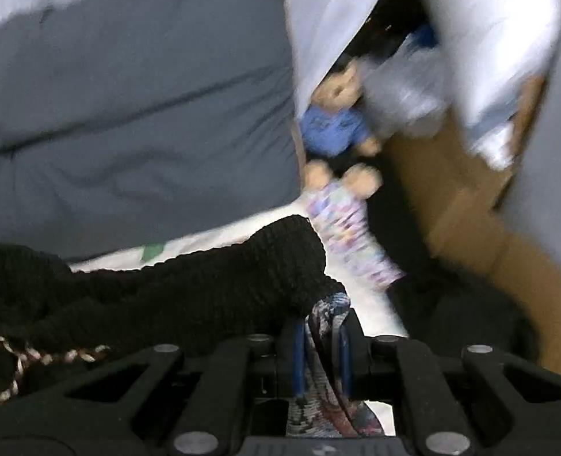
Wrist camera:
Q1. Distance between the spot at pixel column 300, row 330 and the spot at pixel column 358, row 73 please
(Unit: m) Digits only.
A1. 0.720

Q2. Compare the depth of the spot at pixel column 92, row 113 and the spot at pixel column 429, row 167; which is closer to the camera?
A2. spot at pixel column 92, row 113

Q3. how far away is the spot at pixel column 300, row 330 from the camera in this shot
(Unit: m) Digits only.
A3. 0.112

Q4. The spot at pixel column 547, row 273 or the spot at pixel column 327, row 46, which one's closer?
A4. spot at pixel column 547, row 273

